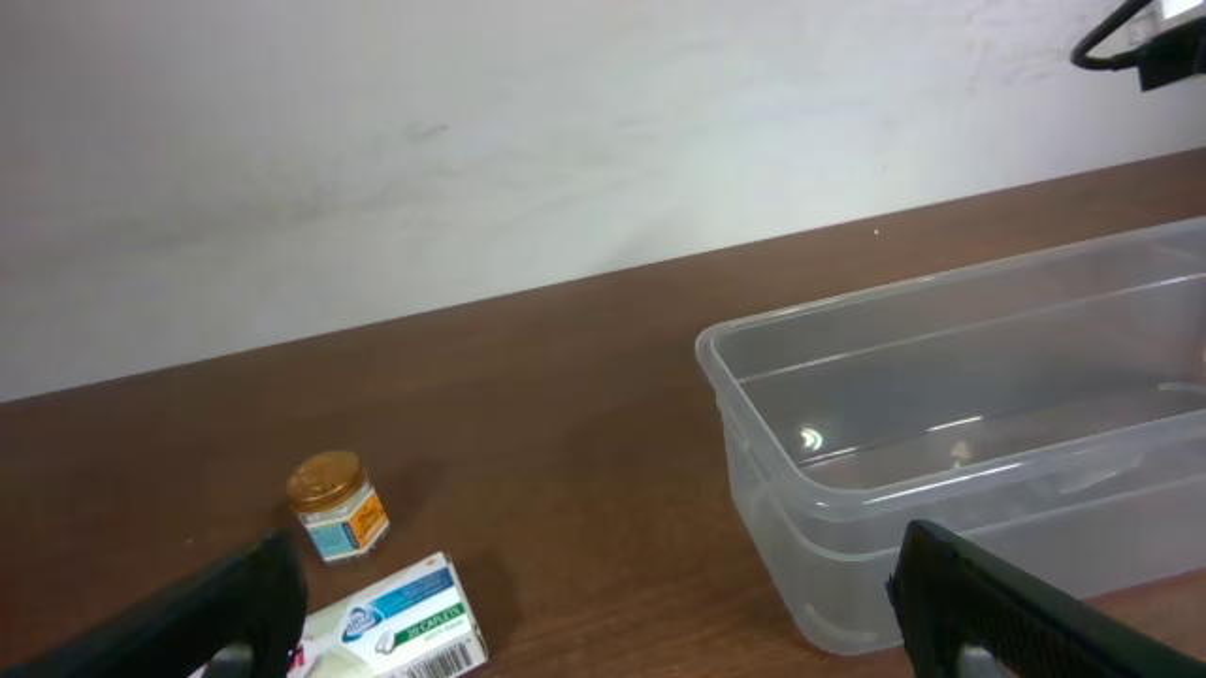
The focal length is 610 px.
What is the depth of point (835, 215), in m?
0.65
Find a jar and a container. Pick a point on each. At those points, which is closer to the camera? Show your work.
Jar: at (328, 488), depth: about 31.4 cm
Container: at (973, 398), depth: about 34.7 cm
Compare the depths: 31.4 < 34.7
Answer: jar
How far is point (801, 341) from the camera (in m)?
0.31
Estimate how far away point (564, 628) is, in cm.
28.0
